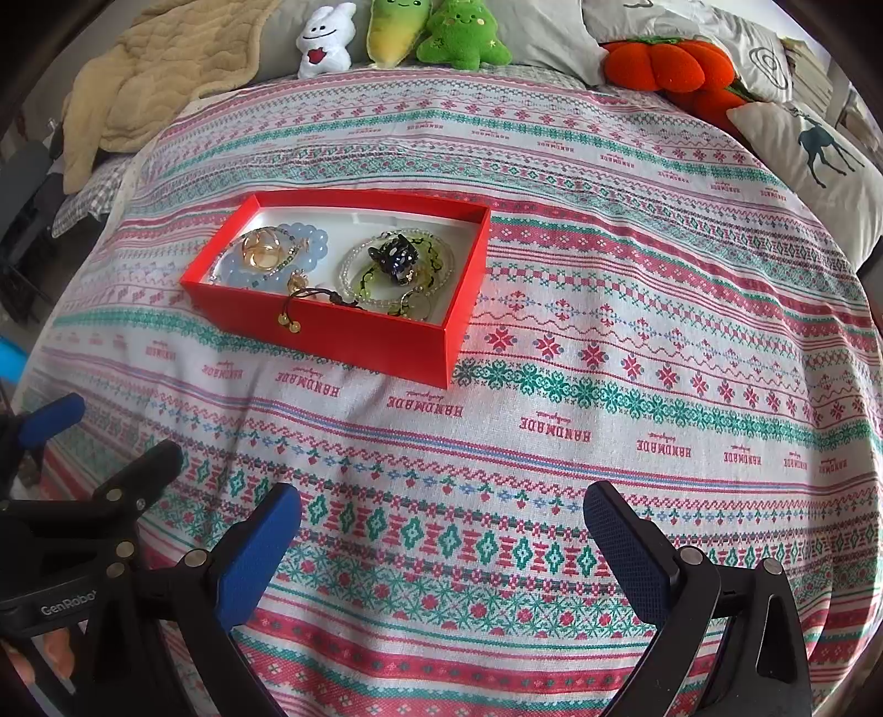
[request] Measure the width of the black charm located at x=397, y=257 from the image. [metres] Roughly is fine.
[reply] 0.02
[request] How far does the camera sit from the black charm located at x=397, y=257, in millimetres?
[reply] 165
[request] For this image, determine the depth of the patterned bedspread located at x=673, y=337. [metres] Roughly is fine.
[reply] 0.20
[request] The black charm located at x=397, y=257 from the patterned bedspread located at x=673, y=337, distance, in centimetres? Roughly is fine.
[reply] 19
